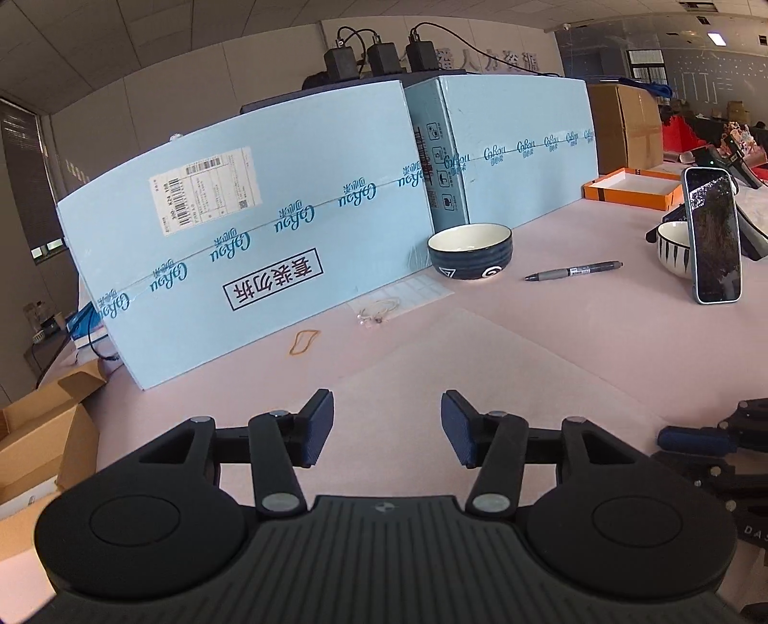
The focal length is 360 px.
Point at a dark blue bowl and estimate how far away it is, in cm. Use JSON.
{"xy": [462, 256], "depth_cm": 42.1}
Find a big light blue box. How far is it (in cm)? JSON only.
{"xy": [340, 224], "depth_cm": 45.6}
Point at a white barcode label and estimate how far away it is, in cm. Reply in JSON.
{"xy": [214, 187], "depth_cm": 37.2}
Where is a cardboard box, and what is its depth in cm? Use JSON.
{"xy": [625, 113], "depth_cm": 74.5}
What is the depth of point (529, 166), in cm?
58.3
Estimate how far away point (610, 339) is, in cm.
28.8
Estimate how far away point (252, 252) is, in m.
0.420
